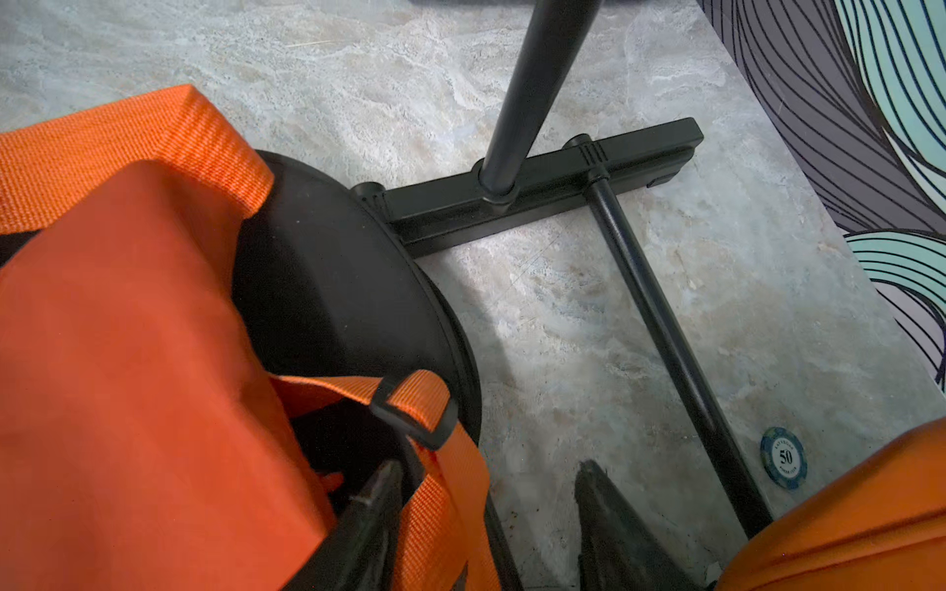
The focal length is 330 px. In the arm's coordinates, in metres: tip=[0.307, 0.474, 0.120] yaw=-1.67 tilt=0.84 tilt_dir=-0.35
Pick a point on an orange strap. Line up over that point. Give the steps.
Orange strap: pixel (441, 542)
Going straight down, the gripper lands at: (467, 470)
Offset right in the picture: about -0.009 m
Offset up in the picture: about -0.017 m
Picture right, in the arm's axes = (cos(yaw), sin(yaw)) = (cos(-1.67), sin(-1.67)) = (-0.099, -0.995)
Picture up, in the arm's axes = (-sin(yaw), cos(yaw)) = (0.995, -0.099)
Move = offset right * picture right + offset up * picture up = -0.009 * (-0.099, -0.995) + (-0.017) * (0.995, -0.099) = (-0.016, 0.011) m
New position = tip + move = (0.307, 0.474) + (-0.016, 0.011) = (0.291, 0.485) m
Length of the move = sqrt((-0.016)^2 + 0.011^2) = 0.019 m
Lined up to begin with (within 0.02 m)? 0.019 < 0.02, so yes
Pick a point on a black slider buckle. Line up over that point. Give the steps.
Black slider buckle: pixel (395, 417)
Going straight down, the gripper lands at: (467, 470)
Offset right in the picture: about -0.026 m
Offset up in the picture: about 0.016 m
Picture right, in the arm's axes = (cos(yaw), sin(yaw)) = (cos(-1.67), sin(-1.67)) = (-0.099, -0.995)
Picture up, in the arm's axes = (-sin(yaw), cos(yaw)) = (0.995, -0.099)
Move = offset right * picture right + offset up * picture up = -0.026 * (-0.099, -0.995) + 0.016 * (0.995, -0.099) = (0.018, 0.024) m
New position = tip + move = (0.307, 0.474) + (0.018, 0.024) = (0.325, 0.498) m
Length of the move = sqrt(0.018^2 + 0.024^2) = 0.030 m
Lined up to begin with (within 0.02 m)? 0.030 >= 0.02, so no
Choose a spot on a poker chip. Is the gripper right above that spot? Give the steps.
Poker chip: pixel (780, 448)
Going straight down, the gripper lands at: (467, 470)
Offset right in the picture: about 0.267 m
Offset up in the picture: about -0.004 m
Picture right, in the arm's axes = (cos(yaw), sin(yaw)) = (cos(-1.67), sin(-1.67)) = (-0.099, -0.995)
Picture up, in the arm's axes = (-sin(yaw), cos(yaw)) = (0.995, -0.099)
Move = offset right * picture right + offset up * picture up = 0.267 * (-0.099, -0.995) + (-0.004) * (0.995, -0.099) = (-0.030, -0.265) m
New position = tip + move = (0.307, 0.474) + (-0.030, -0.265) = (0.277, 0.209) m
Length of the move = sqrt((-0.030)^2 + (-0.265)^2) = 0.267 m
Lined up (within 0.02 m)? 0.267 >= 0.02, so no
